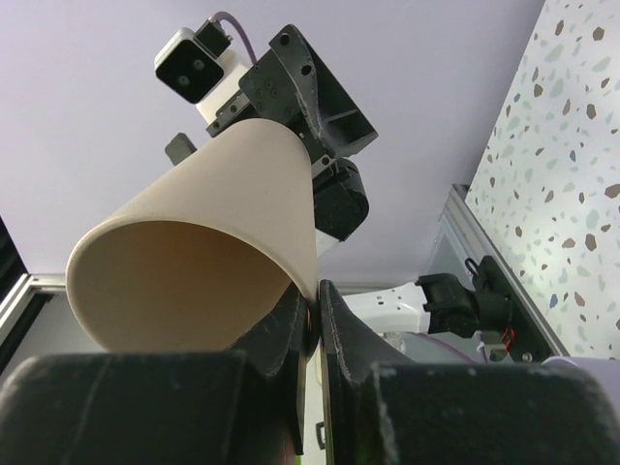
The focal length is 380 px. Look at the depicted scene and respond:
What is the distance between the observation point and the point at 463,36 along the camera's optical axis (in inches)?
24.03

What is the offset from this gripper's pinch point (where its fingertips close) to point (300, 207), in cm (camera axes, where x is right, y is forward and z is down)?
(-0.5, 0.3, -3.0)

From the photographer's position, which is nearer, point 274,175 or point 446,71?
point 274,175

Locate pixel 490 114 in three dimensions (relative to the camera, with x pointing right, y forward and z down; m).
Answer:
(0.320, 0.700, -0.229)

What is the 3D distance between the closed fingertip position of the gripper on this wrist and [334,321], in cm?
5.3

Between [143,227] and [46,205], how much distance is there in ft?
2.49

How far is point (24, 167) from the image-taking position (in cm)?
69.2

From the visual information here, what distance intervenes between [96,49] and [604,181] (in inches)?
28.58

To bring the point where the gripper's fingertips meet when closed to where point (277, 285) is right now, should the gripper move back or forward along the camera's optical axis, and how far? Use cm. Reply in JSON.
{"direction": "forward", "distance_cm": 3.5}

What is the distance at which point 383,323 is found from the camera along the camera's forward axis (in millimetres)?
561

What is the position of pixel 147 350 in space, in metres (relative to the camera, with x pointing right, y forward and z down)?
(-0.064, 0.142, 0.042)

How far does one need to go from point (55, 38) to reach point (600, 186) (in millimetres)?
776

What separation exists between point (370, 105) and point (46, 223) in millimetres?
687

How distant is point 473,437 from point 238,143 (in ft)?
0.53

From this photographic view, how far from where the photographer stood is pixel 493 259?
2.109ft

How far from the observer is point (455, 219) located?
2.567 ft

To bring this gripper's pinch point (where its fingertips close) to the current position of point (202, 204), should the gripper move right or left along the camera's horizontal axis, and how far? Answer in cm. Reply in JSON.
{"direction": "left", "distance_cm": 3.2}

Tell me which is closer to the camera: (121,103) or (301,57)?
(301,57)

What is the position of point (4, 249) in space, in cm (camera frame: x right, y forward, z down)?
(-208.4, 250.3, 7.4)

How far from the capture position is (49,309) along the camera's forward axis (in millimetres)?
1485

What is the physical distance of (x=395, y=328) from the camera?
22.23 inches

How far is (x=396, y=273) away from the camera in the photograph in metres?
0.95

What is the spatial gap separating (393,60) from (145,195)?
60.8cm

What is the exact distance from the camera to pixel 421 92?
666mm

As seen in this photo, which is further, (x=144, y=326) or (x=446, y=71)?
(x=446, y=71)

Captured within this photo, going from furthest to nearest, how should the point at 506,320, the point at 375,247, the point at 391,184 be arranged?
1. the point at 375,247
2. the point at 391,184
3. the point at 506,320

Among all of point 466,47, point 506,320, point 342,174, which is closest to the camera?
point 342,174
